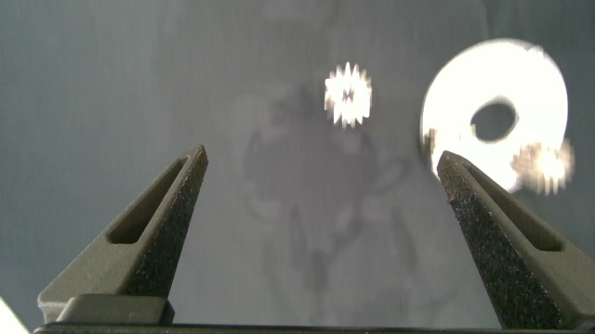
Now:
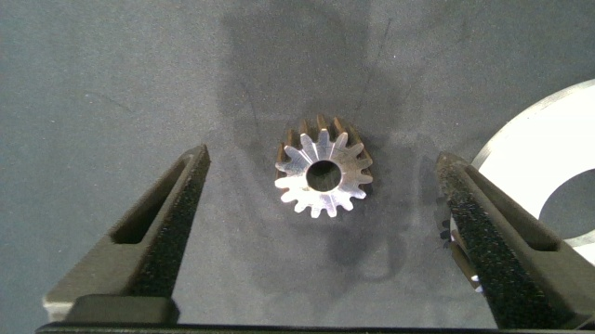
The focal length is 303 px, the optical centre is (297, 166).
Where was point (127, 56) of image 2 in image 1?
[250, 37]
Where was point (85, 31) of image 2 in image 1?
[232, 25]
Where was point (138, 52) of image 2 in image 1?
[255, 35]
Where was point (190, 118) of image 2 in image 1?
[277, 68]
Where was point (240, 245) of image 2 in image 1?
[299, 146]
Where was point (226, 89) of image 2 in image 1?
[296, 52]
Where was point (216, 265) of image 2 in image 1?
[283, 161]
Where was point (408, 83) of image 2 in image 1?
[387, 46]
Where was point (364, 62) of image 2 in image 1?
[365, 37]
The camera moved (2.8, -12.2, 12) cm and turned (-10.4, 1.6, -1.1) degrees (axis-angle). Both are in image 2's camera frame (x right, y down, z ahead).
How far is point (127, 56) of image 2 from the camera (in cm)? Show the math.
In image 1: (250, 37)
Lens distortion: small
With the camera's turn undone = (250, 37) rotated by (10.4, -1.6, 1.1) degrees = (239, -36)
Disparity in x = 239 - 127 = 112 px
Pixels from centre = 239 - 297 = -58 px
Depth = (focal length × move right - pixels from centre × move ahead) / disparity = (303 × 2.8 - (-58) × 12) / 112 = (848.4 - (-696)) / 112 = 1544.4 / 112 = 13.8 cm
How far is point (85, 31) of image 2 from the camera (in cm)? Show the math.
In image 1: (232, 25)
Lens distortion: small
With the camera's turn undone = (232, 25) rotated by (10.4, -1.6, 1.1) degrees = (219, -52)
Disparity in x = 219 - 85 = 134 px
Pixels from centre = 219 - 297 = -78 px
Depth = (focal length × move right - pixels from centre × move ahead) / disparity = (303 × 2.8 - (-78) × 12) / 134 = (848.4 - (-936)) / 134 = 1784.4 / 134 = 13.3 cm
